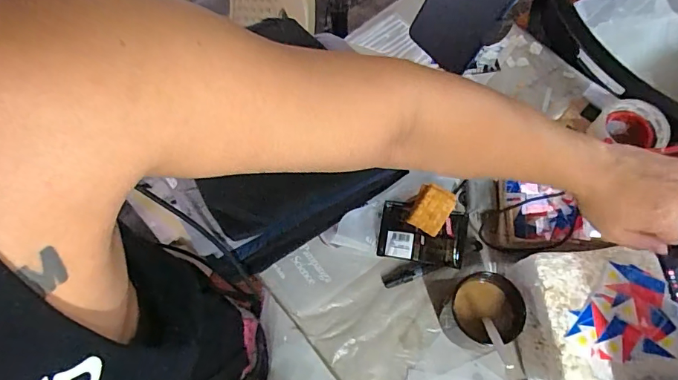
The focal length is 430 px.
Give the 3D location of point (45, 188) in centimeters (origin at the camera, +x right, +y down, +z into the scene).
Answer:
(-11.6, 0.0, 17.1)

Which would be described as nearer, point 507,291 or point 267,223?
point 267,223

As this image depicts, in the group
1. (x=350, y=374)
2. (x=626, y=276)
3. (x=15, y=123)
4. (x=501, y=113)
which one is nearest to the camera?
(x=15, y=123)

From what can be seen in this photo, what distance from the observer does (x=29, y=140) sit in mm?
160

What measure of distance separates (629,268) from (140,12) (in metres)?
0.52

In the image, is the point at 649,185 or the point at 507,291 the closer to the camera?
the point at 649,185

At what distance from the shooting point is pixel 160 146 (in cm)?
19.6

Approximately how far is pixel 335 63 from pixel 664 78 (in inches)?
37.35

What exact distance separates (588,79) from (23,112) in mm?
773

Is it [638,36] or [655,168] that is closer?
[655,168]

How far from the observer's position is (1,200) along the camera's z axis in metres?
0.16

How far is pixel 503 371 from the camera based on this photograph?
545mm

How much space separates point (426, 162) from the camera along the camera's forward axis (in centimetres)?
35.2

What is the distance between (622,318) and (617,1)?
2.153ft

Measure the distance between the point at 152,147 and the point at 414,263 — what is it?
17.91 inches

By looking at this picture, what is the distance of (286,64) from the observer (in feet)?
0.82

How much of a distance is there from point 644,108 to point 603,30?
0.32 metres

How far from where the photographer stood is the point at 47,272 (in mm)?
190

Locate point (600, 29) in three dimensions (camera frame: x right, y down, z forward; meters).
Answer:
(0.514, -0.317, 0.850)

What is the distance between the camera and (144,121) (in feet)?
0.61

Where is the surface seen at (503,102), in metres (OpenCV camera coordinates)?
(0.131, -0.070, 0.344)

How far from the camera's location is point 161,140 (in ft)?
0.64

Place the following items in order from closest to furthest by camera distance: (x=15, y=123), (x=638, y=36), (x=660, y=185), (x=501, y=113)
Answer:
1. (x=15, y=123)
2. (x=501, y=113)
3. (x=660, y=185)
4. (x=638, y=36)
